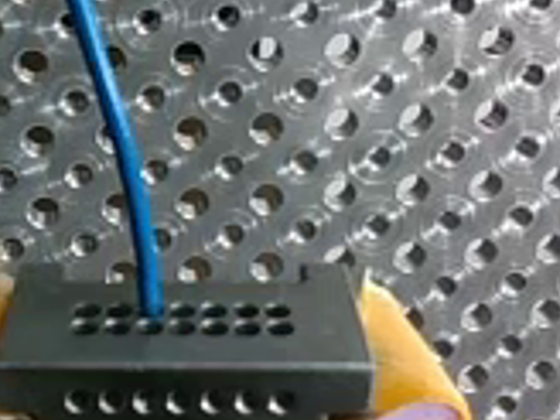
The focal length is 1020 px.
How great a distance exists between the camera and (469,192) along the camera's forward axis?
0.289 meters

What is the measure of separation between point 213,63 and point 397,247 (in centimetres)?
7.5

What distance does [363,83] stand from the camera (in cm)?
27.1

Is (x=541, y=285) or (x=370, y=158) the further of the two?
(x=541, y=285)

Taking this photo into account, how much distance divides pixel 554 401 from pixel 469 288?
4.9cm

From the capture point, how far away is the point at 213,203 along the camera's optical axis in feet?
0.905

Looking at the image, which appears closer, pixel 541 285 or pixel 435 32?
pixel 435 32

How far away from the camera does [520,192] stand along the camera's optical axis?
0.955 feet

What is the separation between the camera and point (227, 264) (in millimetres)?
284

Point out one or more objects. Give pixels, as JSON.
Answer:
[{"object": "blue cable", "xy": [100, 42]}, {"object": "connector", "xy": [182, 339]}]

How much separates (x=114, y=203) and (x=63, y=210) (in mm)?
14

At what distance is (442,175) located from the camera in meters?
0.285

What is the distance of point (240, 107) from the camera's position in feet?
0.876

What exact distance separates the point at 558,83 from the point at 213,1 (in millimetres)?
95

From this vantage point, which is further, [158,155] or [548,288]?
[548,288]

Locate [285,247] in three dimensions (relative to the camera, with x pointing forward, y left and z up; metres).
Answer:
(0.285, -0.001, -0.010)

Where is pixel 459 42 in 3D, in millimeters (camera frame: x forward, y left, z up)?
(271, -46, 43)

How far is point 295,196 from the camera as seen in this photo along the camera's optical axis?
0.280 meters
